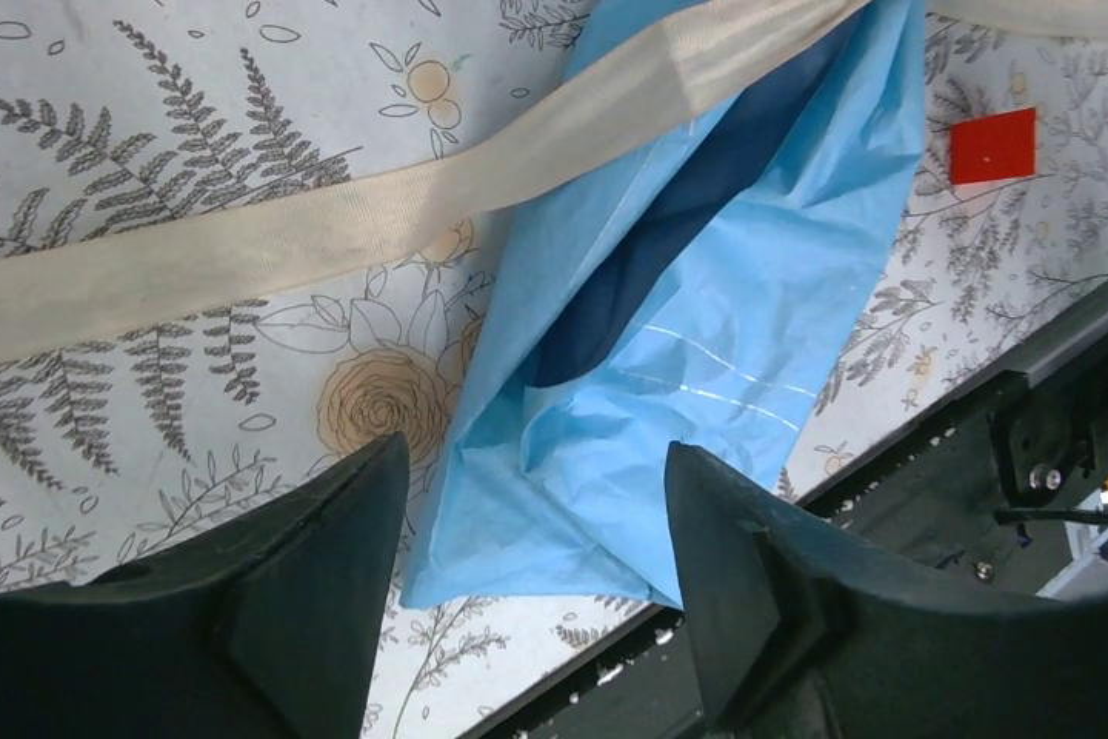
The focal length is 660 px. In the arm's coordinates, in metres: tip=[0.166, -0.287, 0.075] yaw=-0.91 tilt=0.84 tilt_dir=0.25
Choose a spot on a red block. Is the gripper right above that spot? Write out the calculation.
Red block: pixel (993, 142)
Going straight down, the gripper lands at: (479, 427)
Offset right in the image ≈ 0.219 m
Offset up in the image ≈ 0.099 m
Image right, in the arm's axes = (cos(yaw), sin(yaw)) = (cos(-0.91), sin(-0.91)) = (0.614, -0.790)
Image up, in the arm's axes = (-sin(yaw), cos(yaw)) = (0.790, 0.614)
Move = offset right * image right + offset up * image up = 0.219 * (0.614, -0.790) + 0.099 * (0.790, 0.614) = (0.213, -0.112) m
Goal = tip + move = (0.166, -0.287) + (0.213, -0.112) = (0.379, -0.399) m
Length of the move = sqrt(0.213^2 + (-0.112)^2) = 0.241 m
Lined up (within 0.02 m)? 0.241 >= 0.02, so no
